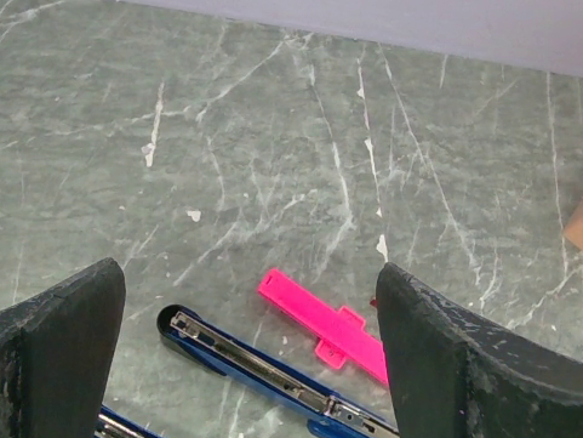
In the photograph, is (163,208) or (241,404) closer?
(241,404)

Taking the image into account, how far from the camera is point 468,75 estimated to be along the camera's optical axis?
2.163 feet

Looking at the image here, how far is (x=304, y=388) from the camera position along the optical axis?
1.286 ft

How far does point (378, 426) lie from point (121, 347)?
202 mm

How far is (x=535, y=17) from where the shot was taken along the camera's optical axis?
0.64 m

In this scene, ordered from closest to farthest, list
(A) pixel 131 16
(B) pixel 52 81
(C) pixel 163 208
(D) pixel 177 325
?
(D) pixel 177 325, (C) pixel 163 208, (B) pixel 52 81, (A) pixel 131 16

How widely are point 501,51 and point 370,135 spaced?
0.25m

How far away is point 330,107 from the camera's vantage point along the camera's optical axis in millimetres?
575

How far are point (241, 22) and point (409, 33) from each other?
0.21 meters

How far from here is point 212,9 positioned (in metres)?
0.60

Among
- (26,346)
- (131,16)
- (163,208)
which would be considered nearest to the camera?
(26,346)

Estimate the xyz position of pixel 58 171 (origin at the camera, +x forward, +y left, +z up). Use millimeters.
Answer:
(456, 208, 42)

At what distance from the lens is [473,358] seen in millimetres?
82

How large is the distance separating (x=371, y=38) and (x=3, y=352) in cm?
63.5

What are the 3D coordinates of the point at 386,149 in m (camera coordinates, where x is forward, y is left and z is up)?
(0.564, -0.100, 0.074)

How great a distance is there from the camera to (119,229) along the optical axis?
44.3 cm

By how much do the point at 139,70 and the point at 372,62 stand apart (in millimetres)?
273

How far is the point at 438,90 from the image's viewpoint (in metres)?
0.63

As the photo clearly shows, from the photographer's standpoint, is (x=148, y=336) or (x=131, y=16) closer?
(x=148, y=336)

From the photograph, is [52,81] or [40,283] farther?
[52,81]

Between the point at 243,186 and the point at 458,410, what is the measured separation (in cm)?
42.1

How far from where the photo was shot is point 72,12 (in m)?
0.55

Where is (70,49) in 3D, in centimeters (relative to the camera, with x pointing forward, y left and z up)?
(52.7, 22.9, 17.6)
